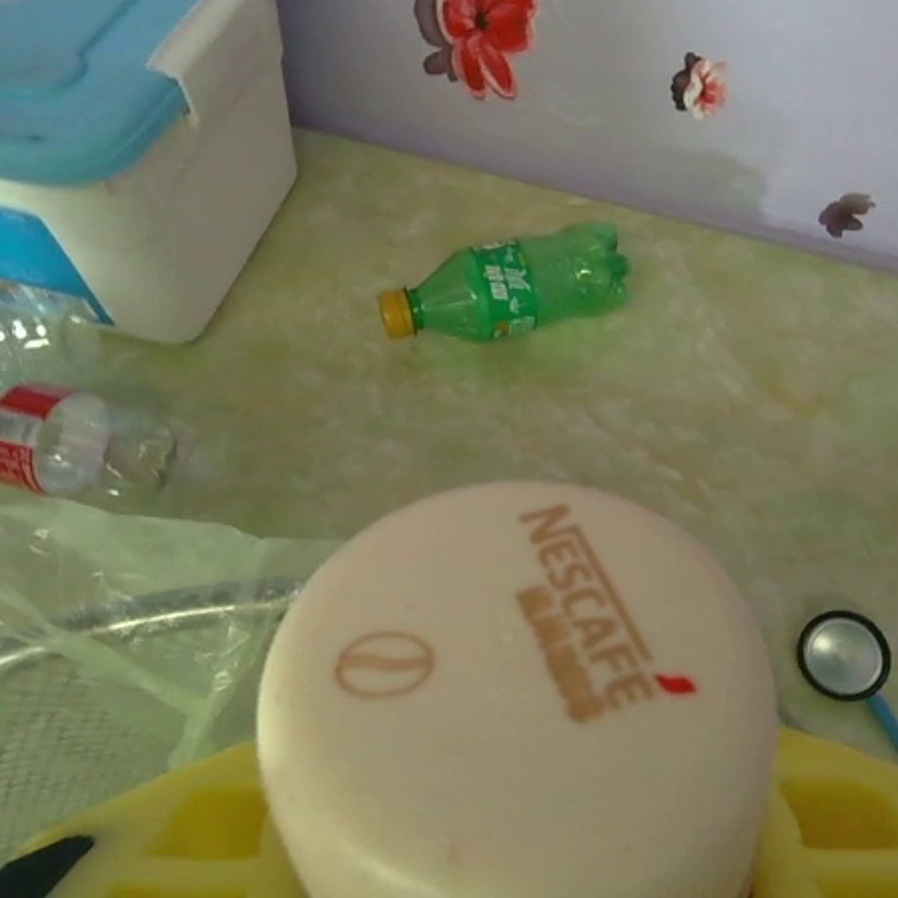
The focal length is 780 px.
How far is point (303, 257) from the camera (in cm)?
56.2
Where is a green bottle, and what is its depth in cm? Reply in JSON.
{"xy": [498, 291], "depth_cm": 48.0}
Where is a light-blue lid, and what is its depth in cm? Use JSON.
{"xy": [13, 77], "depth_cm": 37.7}
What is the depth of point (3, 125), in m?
0.35
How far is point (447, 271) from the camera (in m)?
0.49
